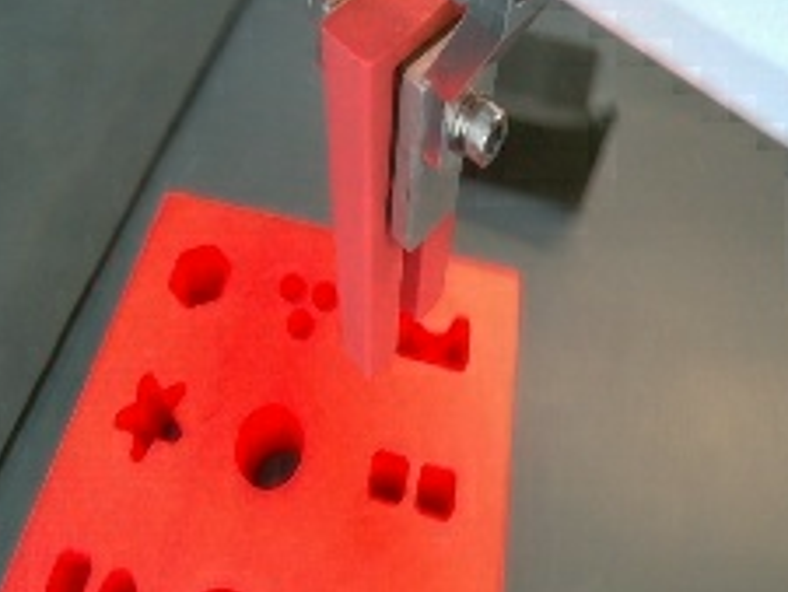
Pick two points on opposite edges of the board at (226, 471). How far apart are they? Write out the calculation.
Real size ≈ 23.2 cm
Endpoints: (53, 462), (504, 488)
Size in the image = √((504 − 53)² + (488 − 462)²) = 452 px
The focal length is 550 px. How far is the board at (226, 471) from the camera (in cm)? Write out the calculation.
Depth = focal length × real size / size in the image = 550 × 23.2 / 452 = 28.2 cm
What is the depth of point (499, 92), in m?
0.464
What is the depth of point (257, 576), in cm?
25.9
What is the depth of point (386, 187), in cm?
13.9
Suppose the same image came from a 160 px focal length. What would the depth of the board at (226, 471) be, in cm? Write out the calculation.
Depth = focal length × real size / size in the image = 160 × 23.2 / 452 = 8.2 cm
